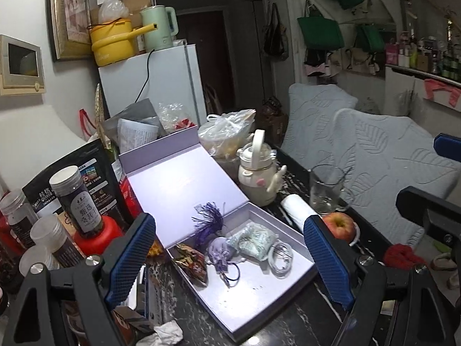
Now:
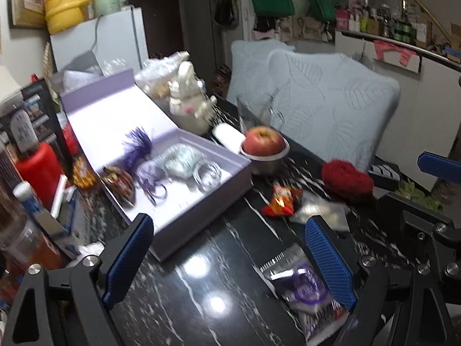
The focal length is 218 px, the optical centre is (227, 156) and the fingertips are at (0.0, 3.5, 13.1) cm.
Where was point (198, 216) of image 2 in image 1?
[275, 306]
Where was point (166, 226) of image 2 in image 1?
[249, 321]
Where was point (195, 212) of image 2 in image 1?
[274, 305]
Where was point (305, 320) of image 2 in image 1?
out of view
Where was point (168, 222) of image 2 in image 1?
[251, 318]
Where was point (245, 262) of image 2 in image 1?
[312, 344]
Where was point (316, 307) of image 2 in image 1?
out of view
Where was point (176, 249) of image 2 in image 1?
[251, 332]
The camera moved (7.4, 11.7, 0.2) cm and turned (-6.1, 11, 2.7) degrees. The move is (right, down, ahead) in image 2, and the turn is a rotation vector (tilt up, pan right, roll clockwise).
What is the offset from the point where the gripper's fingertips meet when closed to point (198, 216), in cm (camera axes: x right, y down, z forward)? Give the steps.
Match in image 1: (275, 306)
Lens distortion: too large to triangulate
Estimated depth ≈ 31.8 cm
Right of the camera ≈ -4.3 cm
Down from the camera ≈ 9.1 cm
Offset = (right, down, depth) - fingertips = (-4.3, 9.1, 31.8) - (0.0, 3.5, 13.1) = (-4.3, 5.6, 18.7) cm
Between the fingers? no
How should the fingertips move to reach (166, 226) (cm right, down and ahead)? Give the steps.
Match in image 1: (249, 321)
Lens distortion: too large to triangulate
Estimated depth ≈ 27.3 cm
Right of the camera ≈ -8.2 cm
Down from the camera ≈ 9.5 cm
Offset = (right, down, depth) - fingertips = (-8.2, 9.5, 27.3) - (0.0, 3.5, 13.1) = (-8.2, 6.0, 14.2) cm
Between the fingers? no
